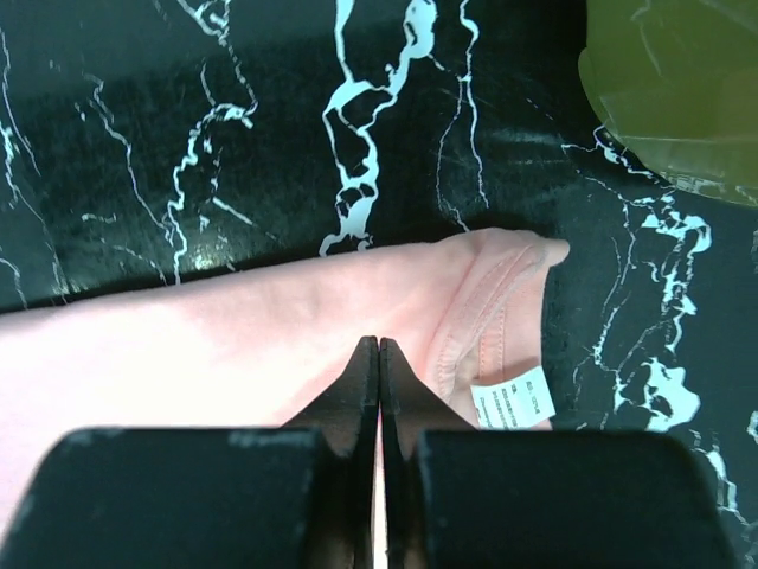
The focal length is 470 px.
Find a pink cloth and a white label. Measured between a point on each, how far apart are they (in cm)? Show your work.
Pink cloth: at (235, 350), depth ≈ 19.2 cm
White label: at (516, 403), depth ≈ 20.3 cm
Offset across the image ≈ 12.2 cm
Depth offset = 20.3 - 19.2 = 1.1 cm
Total distance = sqrt(offset across the image^2 + depth offset^2) = sqrt(12.2^2 + 1.1^2) = 12.2 cm
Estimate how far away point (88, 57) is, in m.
0.163
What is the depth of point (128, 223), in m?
0.181
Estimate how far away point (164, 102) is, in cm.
16.9
